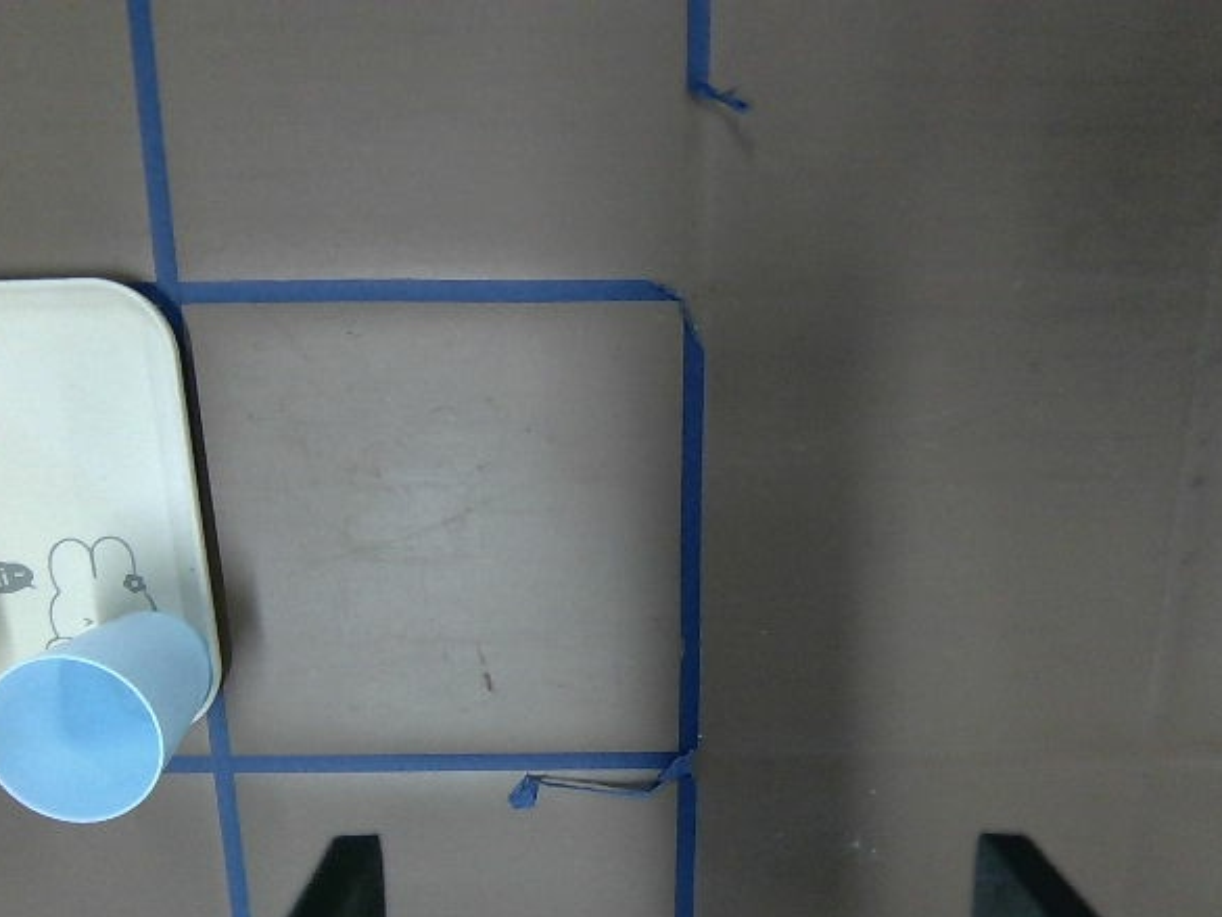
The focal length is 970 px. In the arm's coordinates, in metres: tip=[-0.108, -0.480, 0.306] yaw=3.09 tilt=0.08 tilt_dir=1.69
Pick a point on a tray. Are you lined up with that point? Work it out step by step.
Tray: pixel (72, 516)
Spot straight below the gripper: (633, 499)
Offset right in the picture ≈ -0.269 m
Offset up in the picture ≈ -0.003 m
Picture right, in the arm's axes = (cos(yaw), sin(yaw)) = (cos(3.09), sin(3.09)) = (-0.999, 0.052)
Picture up, in the arm's axes = (-sin(yaw), cos(yaw)) = (-0.052, -0.999)
Move = offset right · picture right + offset up · picture up = -0.269 · (-0.999, 0.052) + (-0.003) · (-0.052, -0.999) = (0.269, -0.011) m
Goal = tip + move = (-0.108, -0.480) + (0.269, -0.011) = (0.161, -0.491) m
Distance to move = √(0.269² + (-0.011)²) = 0.269 m
Lined up (within 0.02 m)? 0.269 ≥ 0.02, so no
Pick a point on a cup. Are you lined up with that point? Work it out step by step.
Cup: pixel (80, 725)
Spot straight below the gripper: (633, 499)
Offset right in the picture ≈ -0.261 m
Offset up in the picture ≈ -0.097 m
Picture right, in the arm's axes = (cos(yaw), sin(yaw)) = (cos(3.09), sin(3.09)) = (-0.999, 0.052)
Picture up, in the arm's axes = (-sin(yaw), cos(yaw)) = (-0.052, -0.999)
Move = offset right · picture right + offset up · picture up = -0.261 · (-0.999, 0.052) + (-0.097) · (-0.052, -0.999) = (0.266, 0.083) m
Goal = tip + move = (-0.108, -0.480) + (0.266, 0.083) = (0.158, -0.397) m
Distance to move = √(0.266² + 0.083²) = 0.279 m
Lined up (within 0.02 m)? 0.279 ≥ 0.02, so no
